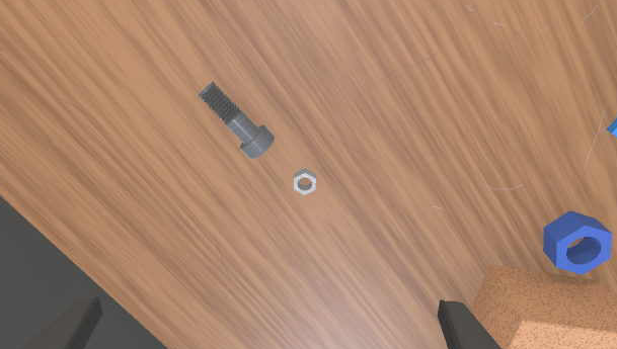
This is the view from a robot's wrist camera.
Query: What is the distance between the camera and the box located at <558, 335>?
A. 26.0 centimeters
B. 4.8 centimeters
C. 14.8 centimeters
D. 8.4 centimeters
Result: A
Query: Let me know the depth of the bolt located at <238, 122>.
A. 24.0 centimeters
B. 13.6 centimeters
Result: A
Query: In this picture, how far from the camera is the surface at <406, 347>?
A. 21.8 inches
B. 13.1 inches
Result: B
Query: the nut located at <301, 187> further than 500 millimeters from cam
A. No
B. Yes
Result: A
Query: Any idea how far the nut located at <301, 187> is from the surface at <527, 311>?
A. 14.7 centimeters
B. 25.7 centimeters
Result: A
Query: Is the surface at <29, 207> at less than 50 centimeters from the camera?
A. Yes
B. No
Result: A
